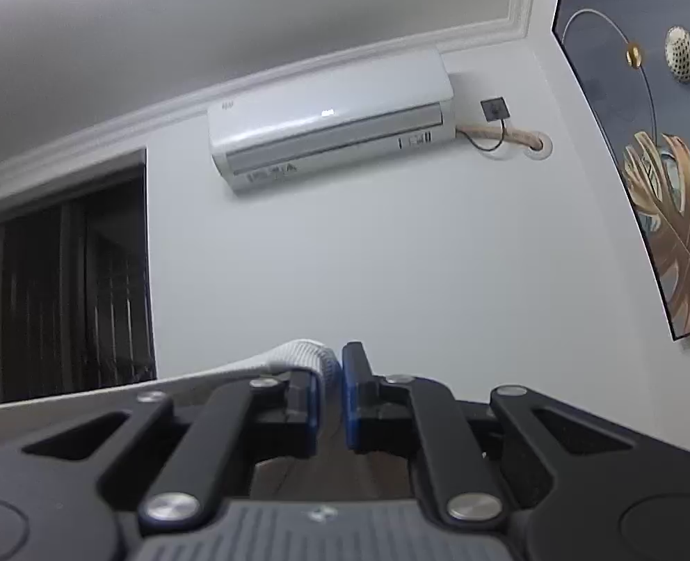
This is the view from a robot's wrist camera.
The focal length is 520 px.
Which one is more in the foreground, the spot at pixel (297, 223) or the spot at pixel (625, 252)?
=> the spot at pixel (625, 252)
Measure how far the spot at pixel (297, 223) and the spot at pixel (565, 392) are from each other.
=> 1.01 metres
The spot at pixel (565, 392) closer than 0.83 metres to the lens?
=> no
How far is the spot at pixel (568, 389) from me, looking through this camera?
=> 1.43 metres
